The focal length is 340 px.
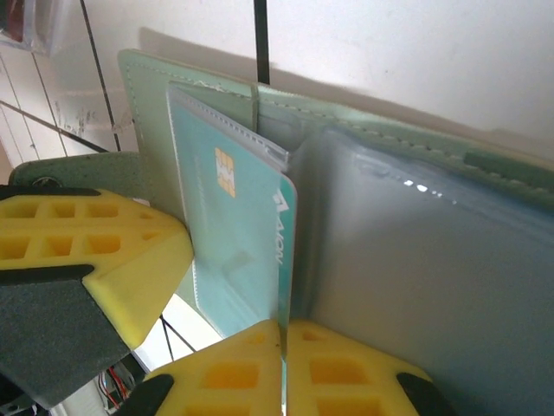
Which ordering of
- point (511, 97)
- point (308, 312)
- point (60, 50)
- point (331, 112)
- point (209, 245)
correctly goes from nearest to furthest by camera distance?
point (511, 97)
point (331, 112)
point (308, 312)
point (209, 245)
point (60, 50)

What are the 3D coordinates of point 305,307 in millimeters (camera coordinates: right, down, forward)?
(8, 25, 90)

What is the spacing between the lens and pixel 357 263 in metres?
0.070

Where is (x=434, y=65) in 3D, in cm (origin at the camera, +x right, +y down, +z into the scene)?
(2.4, -2.2, 5.2)

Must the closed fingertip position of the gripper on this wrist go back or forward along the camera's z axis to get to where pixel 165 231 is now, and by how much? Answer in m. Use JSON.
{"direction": "forward", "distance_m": 0.022}

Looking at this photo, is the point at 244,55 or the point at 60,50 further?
the point at 60,50

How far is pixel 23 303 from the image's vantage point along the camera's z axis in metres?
0.086

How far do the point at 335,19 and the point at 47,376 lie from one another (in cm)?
12.2

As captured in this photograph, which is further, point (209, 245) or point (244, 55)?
point (209, 245)

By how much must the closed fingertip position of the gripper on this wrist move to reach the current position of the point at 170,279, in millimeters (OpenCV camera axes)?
(-38, -11, 24)

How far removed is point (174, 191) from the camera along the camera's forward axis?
0.118 metres

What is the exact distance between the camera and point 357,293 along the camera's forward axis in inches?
2.90

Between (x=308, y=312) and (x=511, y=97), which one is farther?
(x=308, y=312)

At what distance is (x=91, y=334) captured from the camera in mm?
100

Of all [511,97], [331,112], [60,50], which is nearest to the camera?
[511,97]

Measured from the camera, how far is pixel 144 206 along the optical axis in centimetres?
12.6

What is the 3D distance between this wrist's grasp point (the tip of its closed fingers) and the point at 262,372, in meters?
0.028

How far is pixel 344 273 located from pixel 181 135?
0.061 metres

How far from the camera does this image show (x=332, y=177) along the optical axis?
0.067 meters

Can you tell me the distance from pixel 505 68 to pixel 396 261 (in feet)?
0.113

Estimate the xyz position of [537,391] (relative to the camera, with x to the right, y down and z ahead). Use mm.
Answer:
(41, 28, 54)

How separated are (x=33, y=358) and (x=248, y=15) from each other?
0.352 ft

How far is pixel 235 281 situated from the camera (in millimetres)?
103

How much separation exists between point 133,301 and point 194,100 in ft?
0.203

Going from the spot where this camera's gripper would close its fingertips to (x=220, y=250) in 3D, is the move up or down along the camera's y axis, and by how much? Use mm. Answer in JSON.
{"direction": "up", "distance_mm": 22}

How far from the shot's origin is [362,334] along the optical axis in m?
0.078

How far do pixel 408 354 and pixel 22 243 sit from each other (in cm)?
10.6
